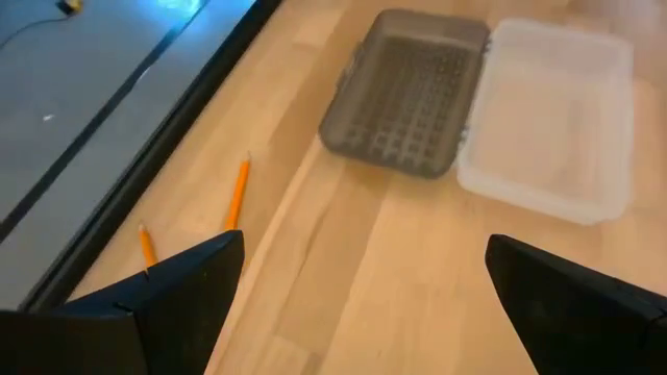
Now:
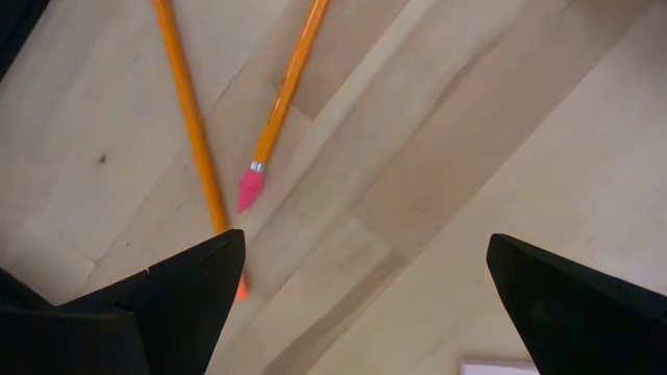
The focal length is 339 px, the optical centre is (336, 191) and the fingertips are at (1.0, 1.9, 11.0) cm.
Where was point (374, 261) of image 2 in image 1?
[301, 366]
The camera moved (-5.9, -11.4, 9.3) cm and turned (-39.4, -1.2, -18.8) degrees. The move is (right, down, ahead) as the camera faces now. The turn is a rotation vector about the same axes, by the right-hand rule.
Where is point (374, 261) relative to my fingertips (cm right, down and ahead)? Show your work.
Match in image 1: (301, 366)
Lens distortion: small
Corrected for the turn = (301, 366) rotated by (39.4, 1.2, 18.8) degrees = (298, 105)
Parallax in y = 105 − 261 = -156 px
Pixels from centre = 105 − 191 = -86 px
Depth = (focal length × move down − pixels from centre × move ahead) / parallax = (339 × (-11.4) − (-86) × 9.3) / (-156) = (-3864.6 − (-799.8)) / (-156) = -3064.8 / (-156) = 19.6 cm
Right of the camera = (x − centre x) × depth / focal length = (374 − 336) × 19.6 / 339 = 2.2 cm
Down from the camera = (y − centre y) × depth / focal length = (261 − 191) × 19.6 / 339 = 4.0 cm
Offset = (right, down, depth) − fingertips = (2.2, 4.0, 19.6) − (1.0, 1.9, 11.0) = (1.2, 2.1, 8.6) cm
Between the fingers? no
